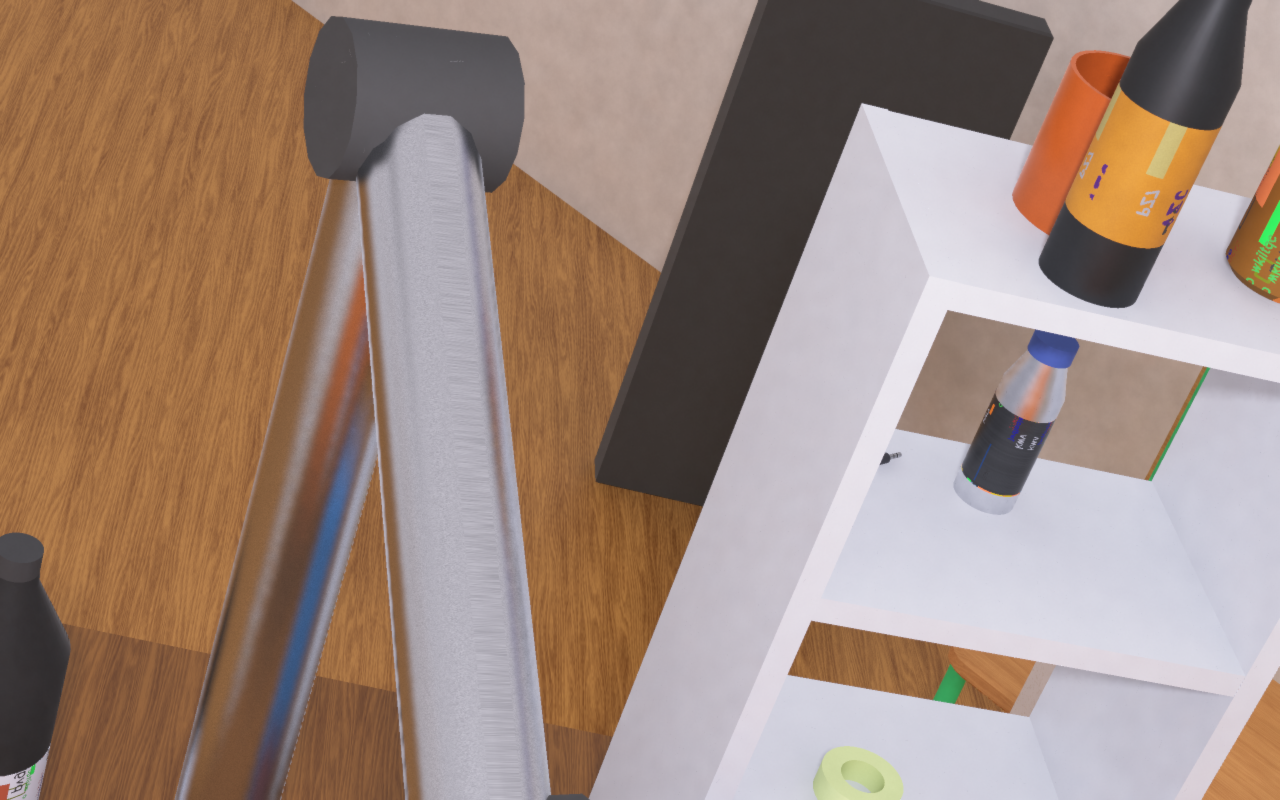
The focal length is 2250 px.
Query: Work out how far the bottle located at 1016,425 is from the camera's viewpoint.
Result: about 1.45 m
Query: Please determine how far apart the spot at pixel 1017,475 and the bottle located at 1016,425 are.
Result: about 0.04 m
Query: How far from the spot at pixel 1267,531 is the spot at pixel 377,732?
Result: about 0.76 m
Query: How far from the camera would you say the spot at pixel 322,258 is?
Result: about 1.19 m
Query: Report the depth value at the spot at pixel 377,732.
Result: about 1.84 m
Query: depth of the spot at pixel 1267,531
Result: about 1.42 m
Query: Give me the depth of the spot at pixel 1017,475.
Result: about 1.47 m
